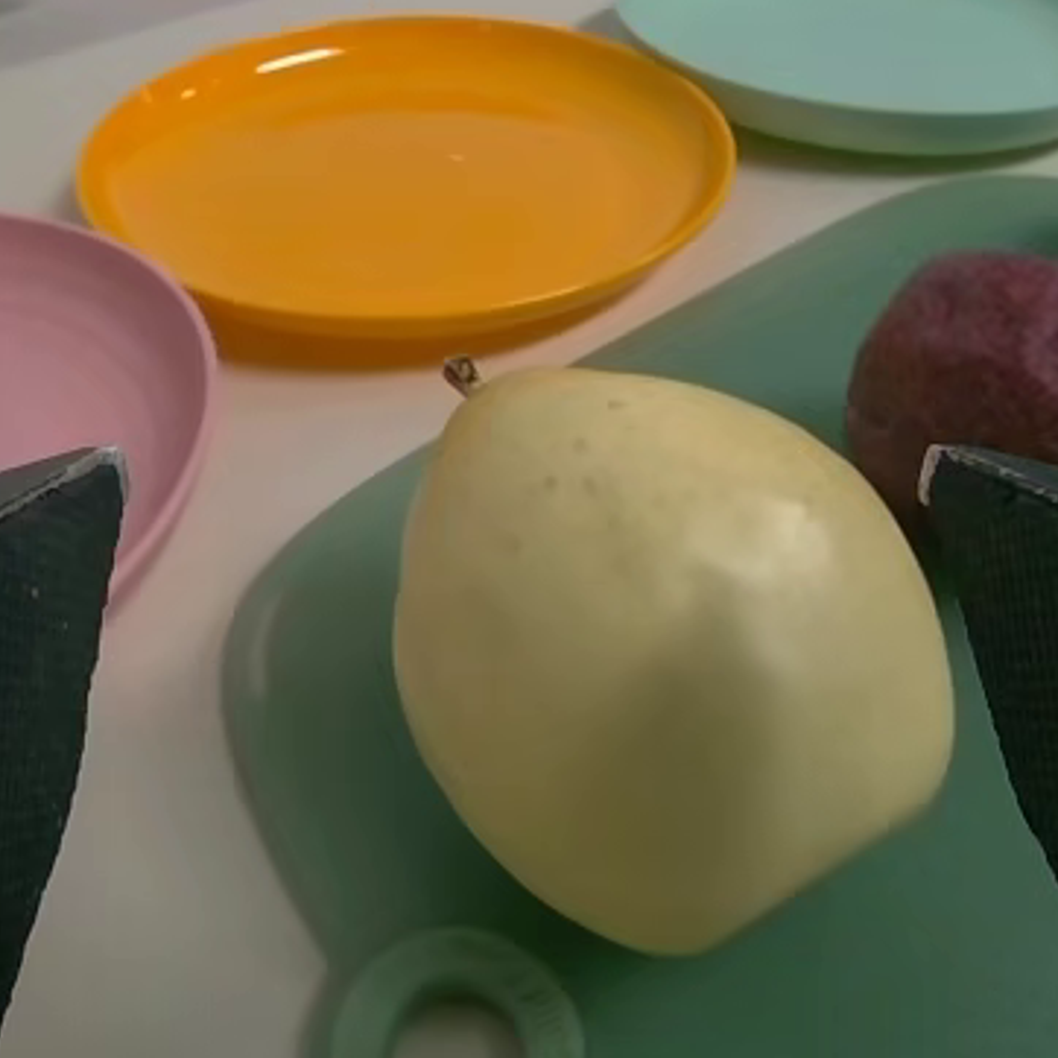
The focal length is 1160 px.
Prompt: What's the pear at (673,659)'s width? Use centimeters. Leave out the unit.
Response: 6.9

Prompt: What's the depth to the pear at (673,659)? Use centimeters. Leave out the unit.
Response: 13.5

